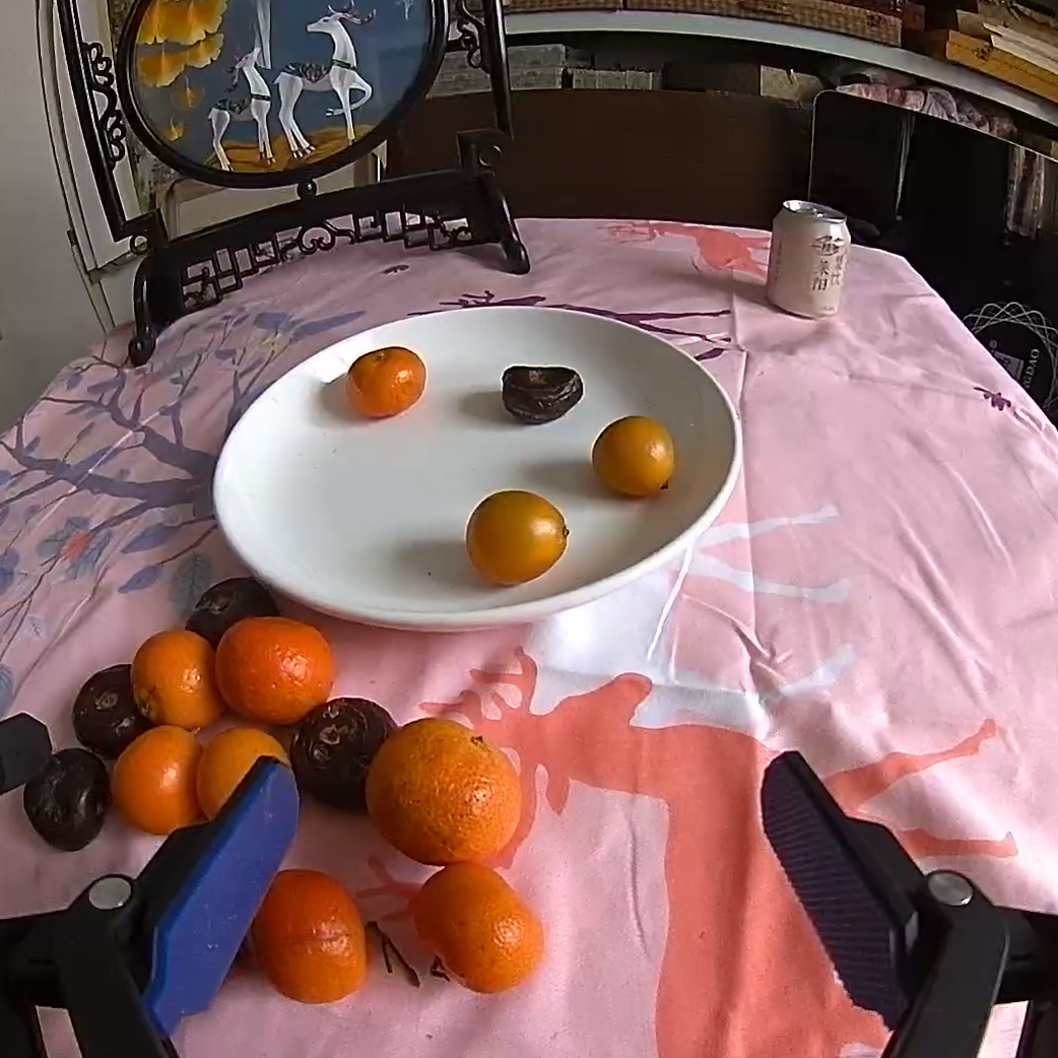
[request] Which is the smaller object in reality, the drink can at pixel column 809, row 233 or the small orange at pixel column 274, row 667? Answer in JSON.
[reply] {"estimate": "small orange"}
[request] if the fingers only open to 0.028 meters, is the orange fruit at pixel column 443, row 796 too wide for them? Answer in JSON.
[reply] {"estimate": true}
[request] Looking at this image, is the white plate at pixel column 347, row 512 placed to the right or the left of the drink can at pixel column 809, row 233? Answer in JSON.
[reply] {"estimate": "left"}
[request] The small orange at pixel column 274, row 667 doesn't move. Which way, right or left, does the drink can at pixel column 809, row 233 need to travel in the image to reach it? Answer in JSON.
[reply] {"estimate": "left"}
